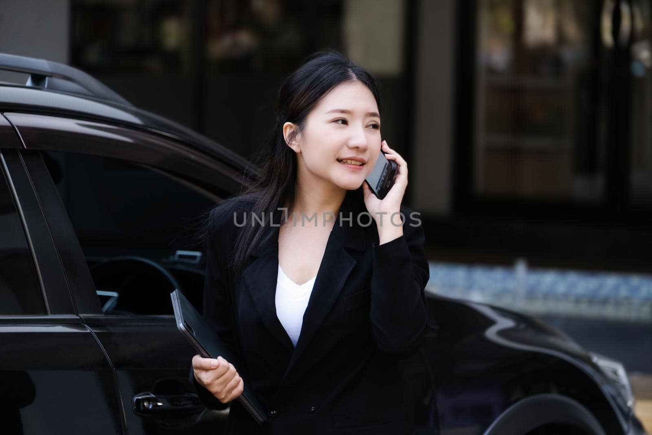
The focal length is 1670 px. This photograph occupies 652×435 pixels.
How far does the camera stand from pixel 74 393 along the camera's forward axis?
432cm

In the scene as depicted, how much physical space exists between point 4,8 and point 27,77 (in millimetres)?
613

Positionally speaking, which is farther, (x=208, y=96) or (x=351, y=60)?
(x=208, y=96)

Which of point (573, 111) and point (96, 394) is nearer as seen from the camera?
point (96, 394)

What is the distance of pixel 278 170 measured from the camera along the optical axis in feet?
15.5

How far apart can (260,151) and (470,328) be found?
1254mm

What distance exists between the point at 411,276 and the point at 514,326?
2.25 metres

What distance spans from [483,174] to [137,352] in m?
16.1

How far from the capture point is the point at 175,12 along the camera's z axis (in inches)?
745

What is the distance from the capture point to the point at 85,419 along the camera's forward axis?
14.2 ft

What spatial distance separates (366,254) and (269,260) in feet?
0.88

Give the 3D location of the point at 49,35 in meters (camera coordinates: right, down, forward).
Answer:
(-1.36, -0.89, 8.20)

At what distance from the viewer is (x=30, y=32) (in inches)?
309

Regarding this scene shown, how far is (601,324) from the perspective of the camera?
46.0 ft

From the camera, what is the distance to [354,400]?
4.28 m

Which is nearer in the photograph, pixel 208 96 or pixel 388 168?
pixel 388 168

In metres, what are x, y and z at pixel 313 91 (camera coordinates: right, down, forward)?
(-0.03, -0.33, 4.41)

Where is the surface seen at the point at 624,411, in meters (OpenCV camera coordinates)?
(1.13, 0.73, 6.28)

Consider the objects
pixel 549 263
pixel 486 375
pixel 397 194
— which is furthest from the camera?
pixel 549 263

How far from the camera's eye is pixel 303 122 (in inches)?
175

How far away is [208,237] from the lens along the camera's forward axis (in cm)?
466

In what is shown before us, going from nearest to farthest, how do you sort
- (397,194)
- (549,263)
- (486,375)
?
(397,194)
(486,375)
(549,263)

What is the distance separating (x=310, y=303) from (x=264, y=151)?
0.99 metres
